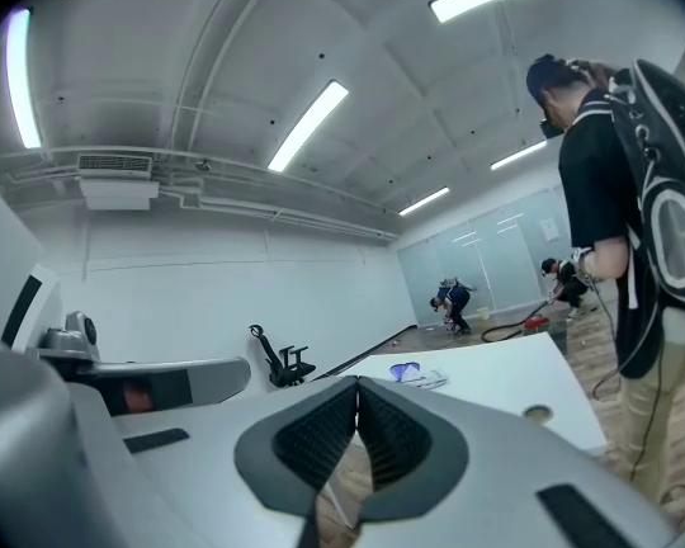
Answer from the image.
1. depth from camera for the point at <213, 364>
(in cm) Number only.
9.1
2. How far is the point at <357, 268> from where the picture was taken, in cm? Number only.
428.5
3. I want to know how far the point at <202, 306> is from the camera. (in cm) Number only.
219.1
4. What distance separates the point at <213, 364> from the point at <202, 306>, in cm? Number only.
275.5
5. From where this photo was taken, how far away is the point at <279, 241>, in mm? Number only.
3275
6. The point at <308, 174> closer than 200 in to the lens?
yes
